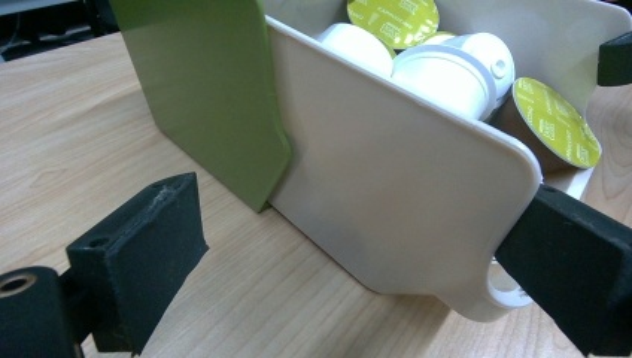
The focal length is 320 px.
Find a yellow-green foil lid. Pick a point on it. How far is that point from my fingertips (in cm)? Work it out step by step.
Where the fingertips would meet: at (343, 200), depth: about 11.4 cm
Yellow-green foil lid: at (553, 120), depth: about 15.8 cm
Ahead = object depth - fingertip depth = 15.8 - 11.4 = 4.4 cm
Right of the fingertips: about 10.7 cm
Down from the fingertips: about -3.7 cm
Straight-line distance = sqrt(ahead^2 + right^2 + down^2) = sqrt(4.4^2 + 10.7^2 + (-3.7)^2) = 12.1 cm
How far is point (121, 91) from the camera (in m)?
0.282
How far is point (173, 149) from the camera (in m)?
0.233
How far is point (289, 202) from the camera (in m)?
0.173
